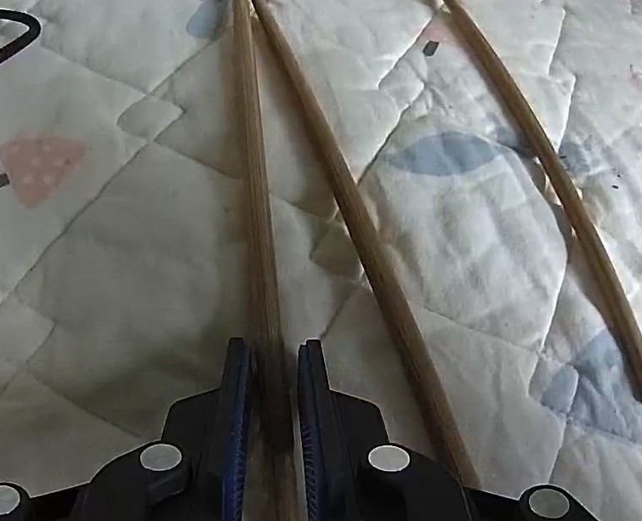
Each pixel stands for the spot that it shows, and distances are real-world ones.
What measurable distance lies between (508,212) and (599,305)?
46 millimetres

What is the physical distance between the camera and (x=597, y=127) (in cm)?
20.9

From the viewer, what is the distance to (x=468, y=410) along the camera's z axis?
132mm

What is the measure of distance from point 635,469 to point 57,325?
0.559 ft

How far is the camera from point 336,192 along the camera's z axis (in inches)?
6.12

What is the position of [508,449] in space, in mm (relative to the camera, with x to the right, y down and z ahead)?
(51, 51, 129)

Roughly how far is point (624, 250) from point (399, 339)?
10.4 cm

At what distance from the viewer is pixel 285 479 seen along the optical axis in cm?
11.2

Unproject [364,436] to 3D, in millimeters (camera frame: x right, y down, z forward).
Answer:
(8, 30, 87)

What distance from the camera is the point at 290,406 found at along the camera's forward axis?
121 millimetres

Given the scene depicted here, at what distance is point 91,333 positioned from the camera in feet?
0.389

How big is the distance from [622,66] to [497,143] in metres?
0.141

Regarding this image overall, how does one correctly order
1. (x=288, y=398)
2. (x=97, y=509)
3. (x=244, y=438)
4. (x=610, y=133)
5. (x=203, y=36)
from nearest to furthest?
(x=97, y=509) → (x=244, y=438) → (x=288, y=398) → (x=203, y=36) → (x=610, y=133)

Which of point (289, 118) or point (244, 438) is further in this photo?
point (289, 118)

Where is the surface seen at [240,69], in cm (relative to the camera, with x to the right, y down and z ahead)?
(-2.7, -6.6, 17.1)

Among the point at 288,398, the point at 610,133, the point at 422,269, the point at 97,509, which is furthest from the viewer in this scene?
the point at 610,133

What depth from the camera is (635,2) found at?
315mm

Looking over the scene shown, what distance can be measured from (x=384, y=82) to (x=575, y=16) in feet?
0.560

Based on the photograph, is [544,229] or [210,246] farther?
[544,229]

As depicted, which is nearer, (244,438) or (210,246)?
(244,438)

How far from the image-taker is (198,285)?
13.2 centimetres

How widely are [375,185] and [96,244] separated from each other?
85mm

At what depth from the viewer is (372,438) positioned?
0.286 ft
